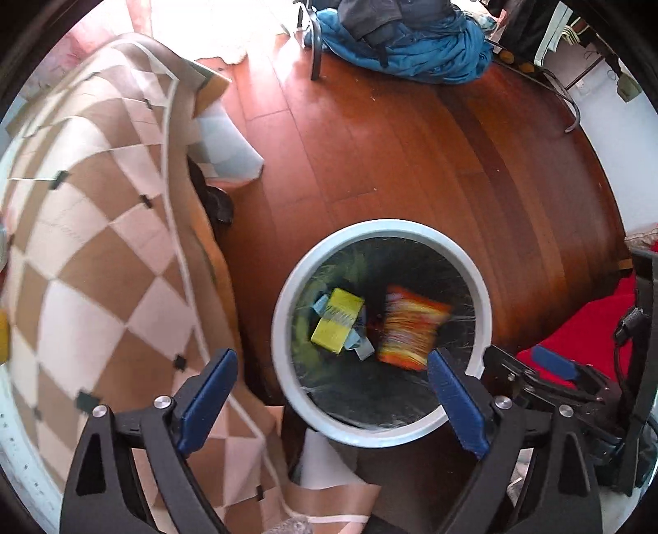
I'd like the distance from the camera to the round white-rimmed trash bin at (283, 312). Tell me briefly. Roughly 24.1 centimeters from the viewpoint.
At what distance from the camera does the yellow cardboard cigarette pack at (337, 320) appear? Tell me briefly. The camera is 42.0 centimeters from the yellow cardboard cigarette pack at (337, 320).
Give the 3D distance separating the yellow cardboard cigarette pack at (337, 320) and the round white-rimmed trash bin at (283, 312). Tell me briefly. My estimate is 19.1 centimeters.
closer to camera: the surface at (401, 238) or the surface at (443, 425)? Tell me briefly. I'd say the surface at (401, 238).
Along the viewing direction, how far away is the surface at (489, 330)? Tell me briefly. That's 25.4 centimeters.
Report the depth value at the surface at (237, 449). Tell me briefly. It's about 14.0 centimeters away.
